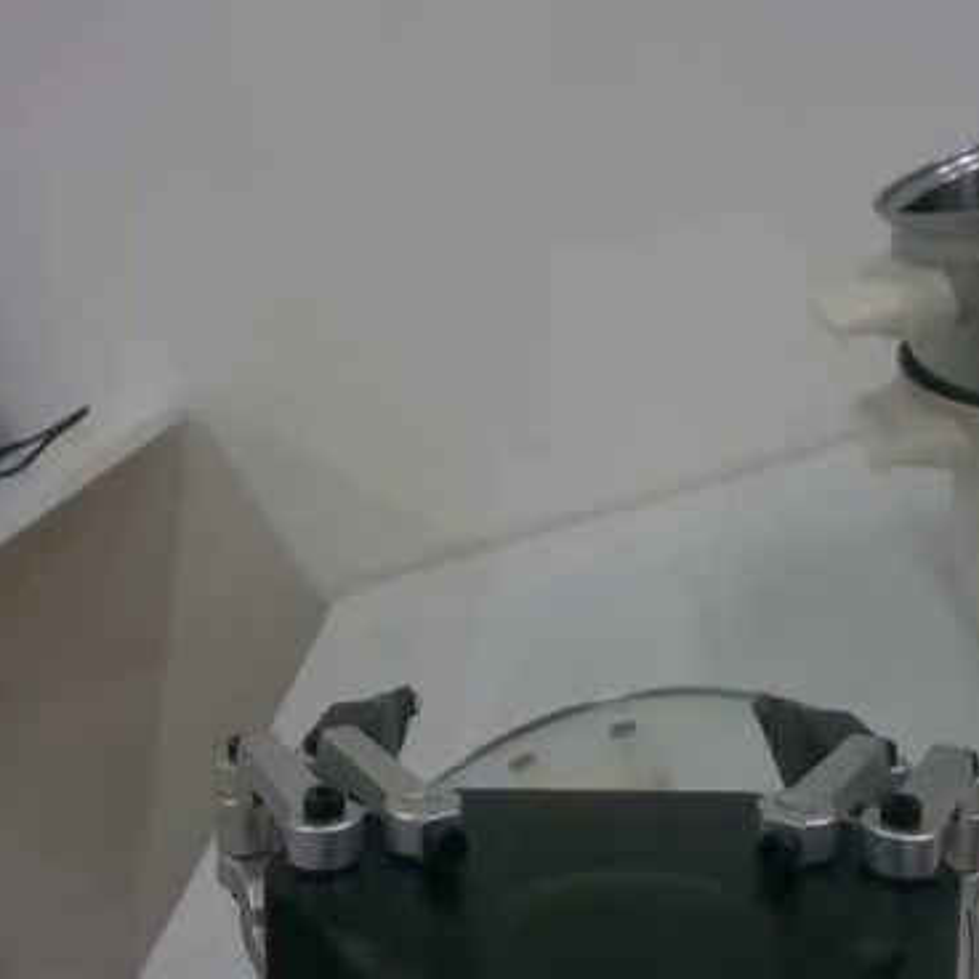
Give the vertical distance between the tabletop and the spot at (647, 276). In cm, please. 17.3 cm
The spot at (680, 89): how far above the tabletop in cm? 29.1 cm
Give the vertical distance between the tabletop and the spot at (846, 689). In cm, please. 0.0 cm
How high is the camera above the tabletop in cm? 29.4 cm
